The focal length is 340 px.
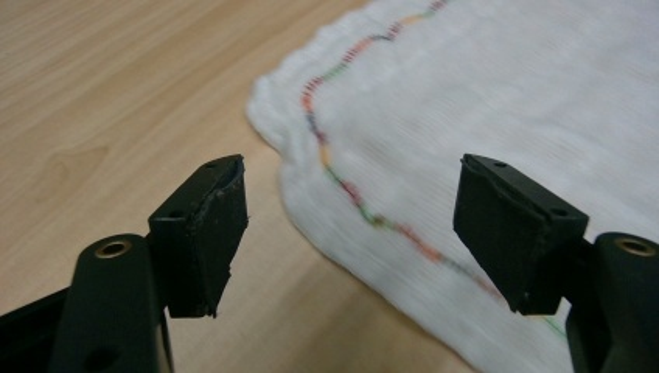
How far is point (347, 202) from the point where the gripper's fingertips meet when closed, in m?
0.036

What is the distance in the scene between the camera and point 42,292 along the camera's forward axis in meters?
0.136

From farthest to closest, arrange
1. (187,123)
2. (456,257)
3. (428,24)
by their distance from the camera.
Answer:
(428,24), (187,123), (456,257)

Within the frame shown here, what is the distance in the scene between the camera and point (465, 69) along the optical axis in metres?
0.177

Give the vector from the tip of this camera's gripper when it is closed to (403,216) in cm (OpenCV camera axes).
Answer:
(2.1, 1.1, 3.2)

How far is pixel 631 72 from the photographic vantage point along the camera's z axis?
0.170 metres

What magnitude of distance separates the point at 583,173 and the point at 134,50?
242 mm

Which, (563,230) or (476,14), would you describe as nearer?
(563,230)

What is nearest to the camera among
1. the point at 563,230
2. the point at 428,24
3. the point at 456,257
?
the point at 563,230

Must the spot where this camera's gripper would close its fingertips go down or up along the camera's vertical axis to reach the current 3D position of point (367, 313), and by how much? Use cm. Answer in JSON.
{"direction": "down", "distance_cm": 4.6}

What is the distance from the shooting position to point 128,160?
16.2 cm

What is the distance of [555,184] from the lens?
5.76 inches

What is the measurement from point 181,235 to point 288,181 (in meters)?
0.086

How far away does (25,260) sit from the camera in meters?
0.142

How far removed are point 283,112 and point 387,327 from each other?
11.0 centimetres

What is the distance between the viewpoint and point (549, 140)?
0.155 m

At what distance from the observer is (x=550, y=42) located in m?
0.183

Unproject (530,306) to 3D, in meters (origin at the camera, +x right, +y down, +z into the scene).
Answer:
(0.045, 0.027, 0.075)

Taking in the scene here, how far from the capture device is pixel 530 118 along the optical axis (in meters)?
0.161

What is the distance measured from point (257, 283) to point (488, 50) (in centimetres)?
16.8

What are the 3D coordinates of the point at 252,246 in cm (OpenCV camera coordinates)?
(-3.2, 2.5, 14.1)

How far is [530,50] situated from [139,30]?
8.91 inches

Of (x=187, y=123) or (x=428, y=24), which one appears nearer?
(x=187, y=123)

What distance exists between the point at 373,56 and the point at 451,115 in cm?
5.4

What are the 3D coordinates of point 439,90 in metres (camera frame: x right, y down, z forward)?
(0.056, -0.049, 0.172)

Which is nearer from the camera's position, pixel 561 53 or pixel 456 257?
pixel 456 257

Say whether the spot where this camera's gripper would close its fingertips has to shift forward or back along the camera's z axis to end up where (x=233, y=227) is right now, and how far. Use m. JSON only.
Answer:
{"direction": "back", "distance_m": 0.022}
